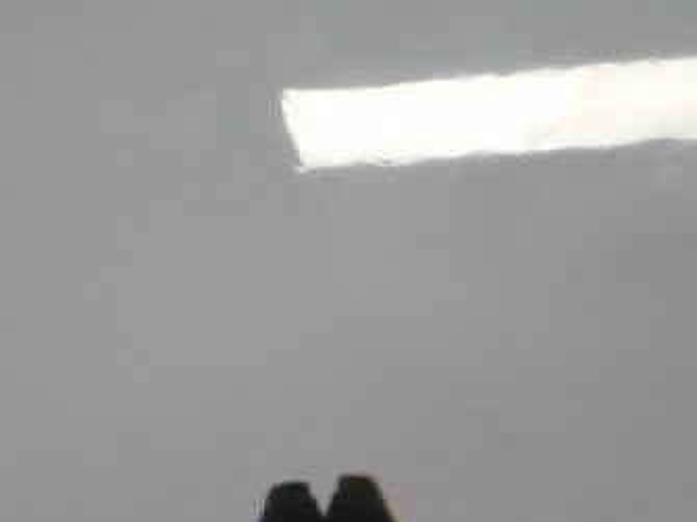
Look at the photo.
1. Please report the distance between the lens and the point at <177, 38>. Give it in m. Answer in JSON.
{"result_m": 0.336}
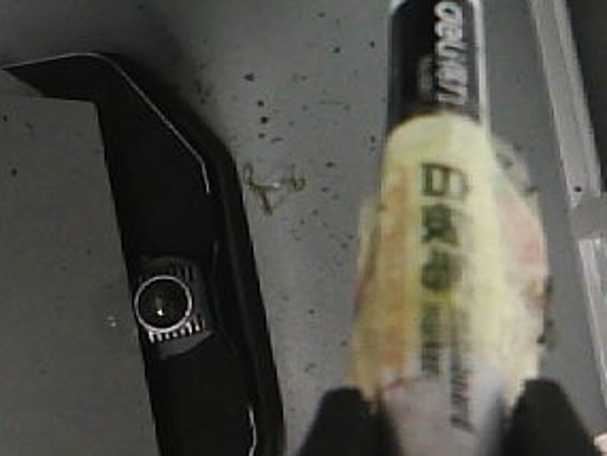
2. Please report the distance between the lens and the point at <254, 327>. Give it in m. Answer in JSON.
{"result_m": 1.056}
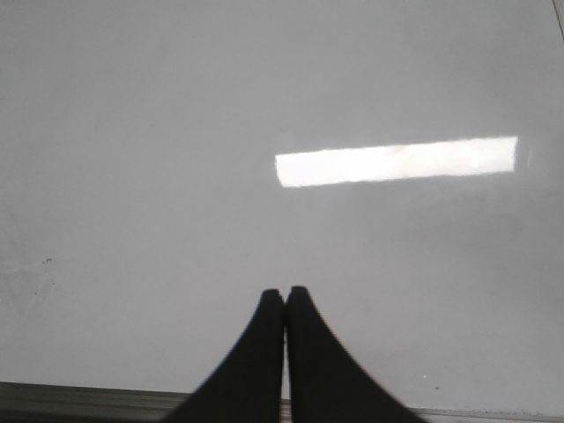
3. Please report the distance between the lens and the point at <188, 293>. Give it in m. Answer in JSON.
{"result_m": 0.309}
